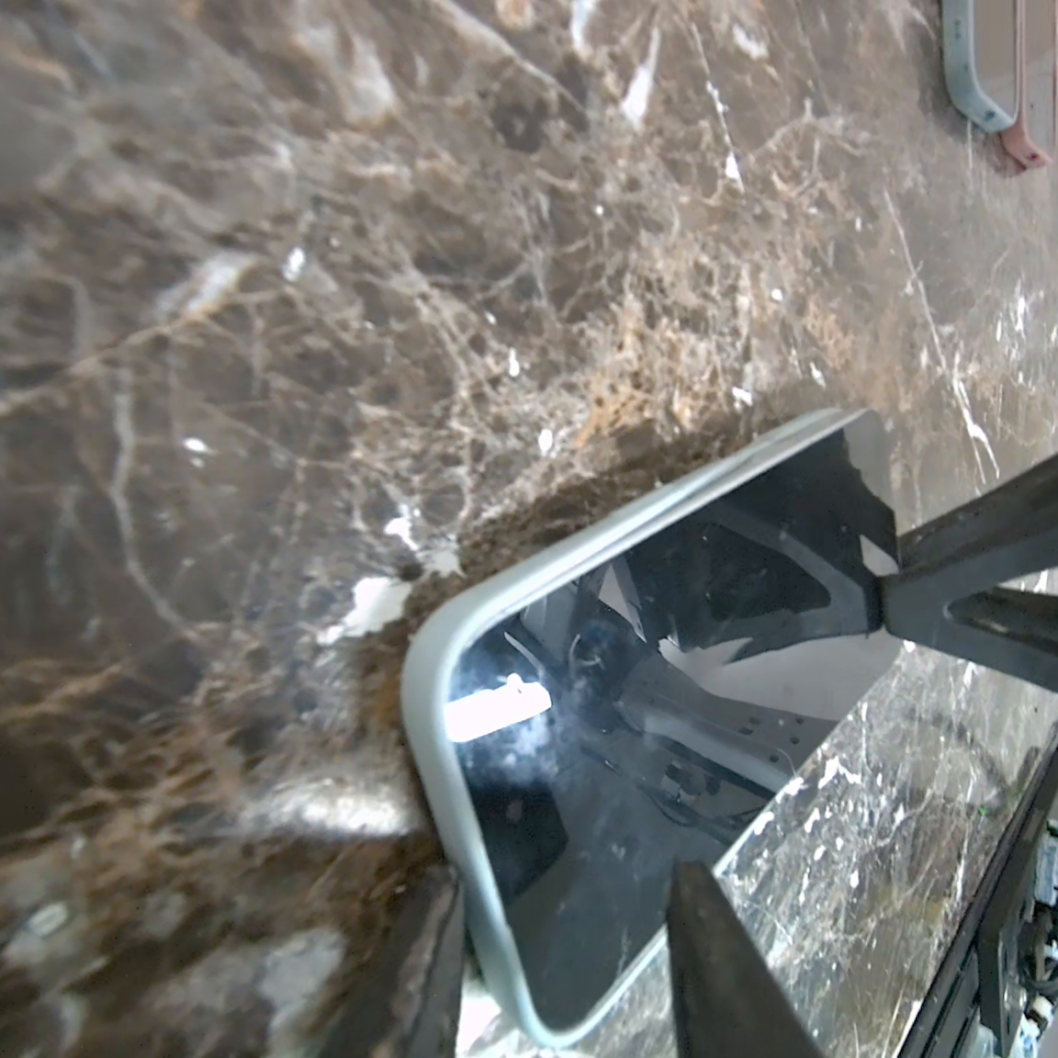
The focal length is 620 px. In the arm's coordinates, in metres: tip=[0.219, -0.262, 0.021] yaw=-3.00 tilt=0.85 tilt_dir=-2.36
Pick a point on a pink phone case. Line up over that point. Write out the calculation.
Pink phone case: at (1017, 140)
Spot straight below the gripper: (543, 899)
Offset right in the picture ≈ 0.308 m
Offset up in the picture ≈ 0.240 m
Picture right, in the arm's axes = (cos(yaw), sin(yaw)) = (cos(-3.00), sin(-3.00)) = (-0.990, -0.141)
Picture up, in the arm's axes = (-sin(yaw), cos(yaw)) = (0.141, -0.990)
Move = offset right * picture right + offset up * picture up = 0.308 * (-0.990, -0.141) + 0.240 * (0.141, -0.990) = (-0.271, -0.281) m
Target = tip + move = (0.219, -0.262) + (-0.271, -0.281) = (-0.052, -0.543) m
Distance to move = sqrt((-0.271)^2 + (-0.281)^2) = 0.390 m
Lined up to begin with (within 0.02 m)? 0.390 >= 0.02, so no
